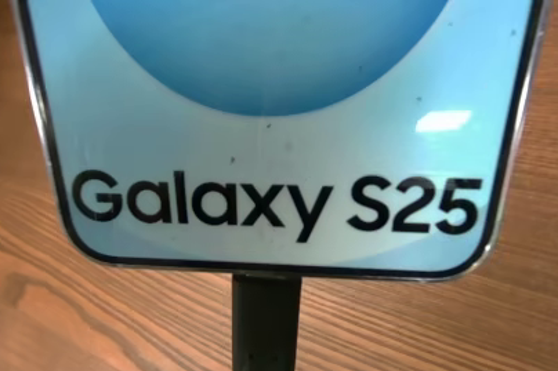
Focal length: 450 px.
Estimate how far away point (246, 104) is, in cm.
6.1
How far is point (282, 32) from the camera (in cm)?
5.8
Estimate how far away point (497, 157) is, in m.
0.06
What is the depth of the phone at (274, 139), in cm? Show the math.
True size ~ 6.8 cm
Endpoints: (42, 139), (517, 139)
Size in pixels = 517 - 42 = 475 px
Distance from the camera = focal length * true size / size in pixels = 450 * 6.8 / 475 = 6.4 cm
